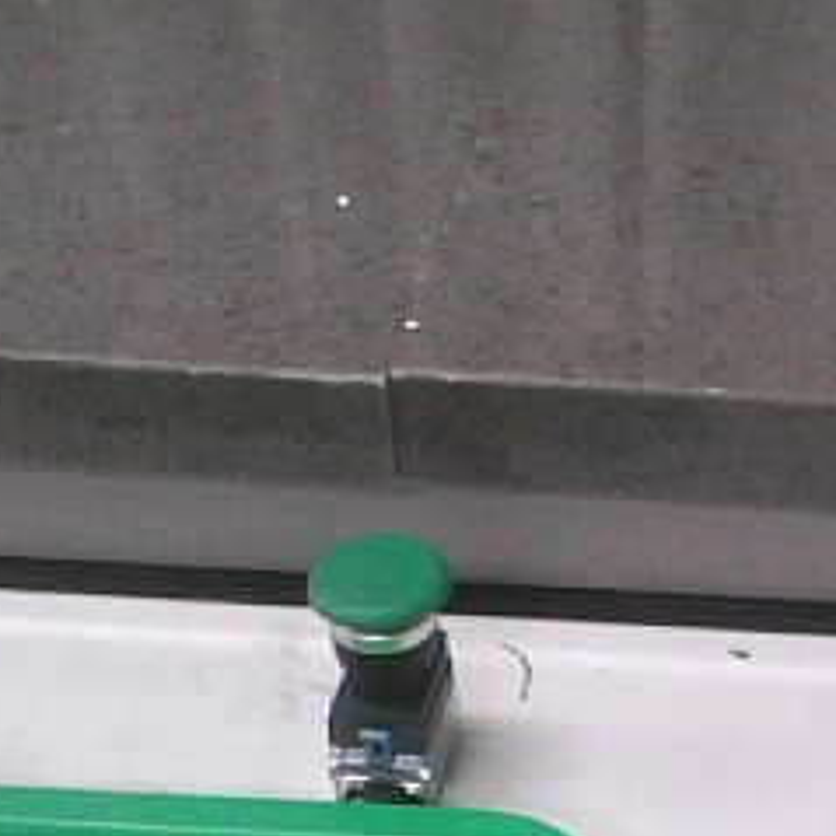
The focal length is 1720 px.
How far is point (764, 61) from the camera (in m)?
0.702
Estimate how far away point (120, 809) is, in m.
0.454
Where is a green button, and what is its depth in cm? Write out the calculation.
Position in the image: (379, 578)
Opposite edges: (309, 582), (449, 582)
Apparent size = 449 - 309 = 140 px
Real size ~ 3.7 cm
Distance from the camera = focal length * real size / apparent size = 1720 * 3.7 / 140 = 45.5 cm
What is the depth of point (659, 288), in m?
0.553
